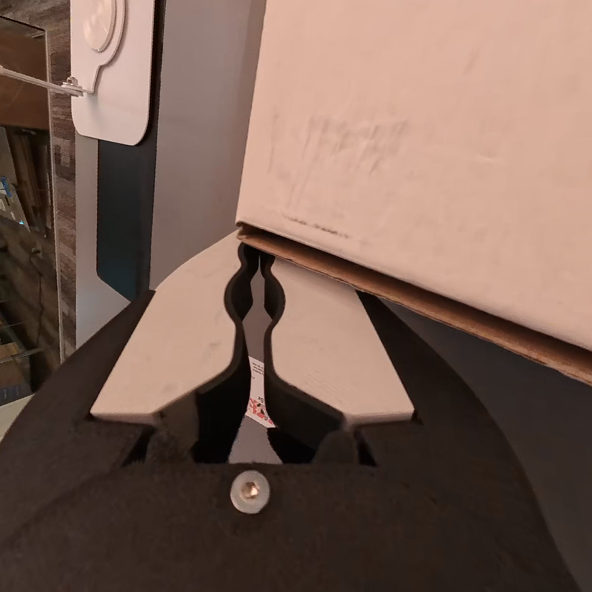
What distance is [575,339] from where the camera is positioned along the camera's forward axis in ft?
0.214

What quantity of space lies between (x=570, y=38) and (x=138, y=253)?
1.144ft

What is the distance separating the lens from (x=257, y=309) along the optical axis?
25.2cm

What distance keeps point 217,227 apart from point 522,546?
0.240 metres

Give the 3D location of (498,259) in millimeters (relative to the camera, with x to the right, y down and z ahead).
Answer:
(37, -8, 67)

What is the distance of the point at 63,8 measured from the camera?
1614mm

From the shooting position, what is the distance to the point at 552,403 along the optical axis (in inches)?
6.43

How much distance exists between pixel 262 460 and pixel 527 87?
286mm

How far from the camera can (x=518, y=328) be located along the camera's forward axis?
7.4 cm

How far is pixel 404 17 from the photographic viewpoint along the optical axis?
0.213 ft

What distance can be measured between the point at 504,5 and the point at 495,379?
0.509ft

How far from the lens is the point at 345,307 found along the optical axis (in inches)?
3.61

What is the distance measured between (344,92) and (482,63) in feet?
0.089

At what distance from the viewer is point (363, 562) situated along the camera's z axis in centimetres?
4.9

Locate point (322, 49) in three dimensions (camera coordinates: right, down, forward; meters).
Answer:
(0.006, -0.059, 0.075)

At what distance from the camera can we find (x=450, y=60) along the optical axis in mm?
63

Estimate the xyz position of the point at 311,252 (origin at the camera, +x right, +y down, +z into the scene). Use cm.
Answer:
(0.4, -1.3, 9.7)
